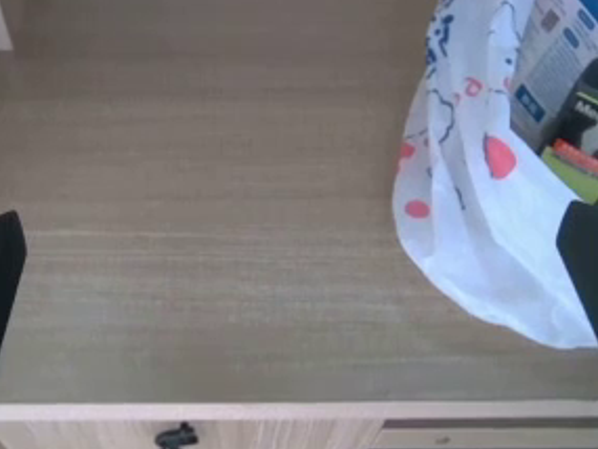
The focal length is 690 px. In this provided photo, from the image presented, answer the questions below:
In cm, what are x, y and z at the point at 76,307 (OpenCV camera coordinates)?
(-14.3, 5.4, 43.1)

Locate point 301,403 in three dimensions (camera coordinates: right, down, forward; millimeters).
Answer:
(1, 107, 410)

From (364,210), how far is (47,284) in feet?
0.737

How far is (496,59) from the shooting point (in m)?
0.439

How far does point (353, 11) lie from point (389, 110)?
12.4 cm

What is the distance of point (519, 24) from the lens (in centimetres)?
45.9

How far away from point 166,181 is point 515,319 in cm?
25.1

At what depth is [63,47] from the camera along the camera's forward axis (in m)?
0.570

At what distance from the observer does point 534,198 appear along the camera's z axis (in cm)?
40.7

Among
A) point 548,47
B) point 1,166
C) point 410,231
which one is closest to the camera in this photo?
point 410,231

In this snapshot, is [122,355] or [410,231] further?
[410,231]

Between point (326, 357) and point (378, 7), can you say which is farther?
point (378, 7)

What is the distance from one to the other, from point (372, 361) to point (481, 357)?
69 mm

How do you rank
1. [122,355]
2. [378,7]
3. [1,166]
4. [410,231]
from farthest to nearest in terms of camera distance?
[378,7] → [1,166] → [410,231] → [122,355]

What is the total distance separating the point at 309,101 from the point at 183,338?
0.760 feet

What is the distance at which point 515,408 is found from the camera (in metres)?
0.430

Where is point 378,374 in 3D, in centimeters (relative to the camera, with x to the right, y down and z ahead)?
(4.8, 9.2, 42.5)

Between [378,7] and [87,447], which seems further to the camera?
[378,7]

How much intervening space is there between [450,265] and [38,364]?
25.8 cm

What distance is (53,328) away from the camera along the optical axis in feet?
1.379

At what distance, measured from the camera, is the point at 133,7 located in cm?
61.0

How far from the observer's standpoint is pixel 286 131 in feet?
1.775

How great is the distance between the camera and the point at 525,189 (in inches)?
16.10
